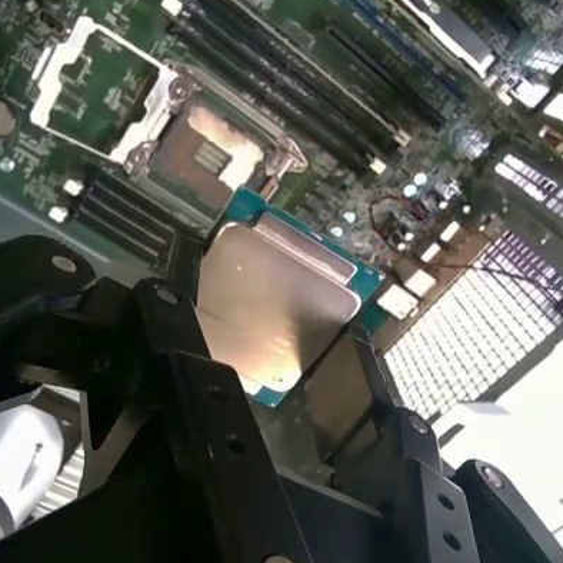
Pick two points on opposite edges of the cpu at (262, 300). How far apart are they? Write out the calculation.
Actual span: about 4.0 cm
Edge pixels: (201, 260), (329, 343)
Span in pixels = sqrt((329 - 201)^2 + (343 - 260)^2) = 153 px
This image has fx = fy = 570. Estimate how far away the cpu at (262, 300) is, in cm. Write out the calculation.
Depth = focal length * actual span / span in pixels = 570 * 4.0 / 153 = 14.9 cm
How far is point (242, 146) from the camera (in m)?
0.339
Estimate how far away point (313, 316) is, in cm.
14.2
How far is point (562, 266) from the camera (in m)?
0.279
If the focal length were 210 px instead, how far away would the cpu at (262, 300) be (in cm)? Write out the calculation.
Depth = focal length * actual span / span in pixels = 210 * 4.0 / 153 = 5.5 cm
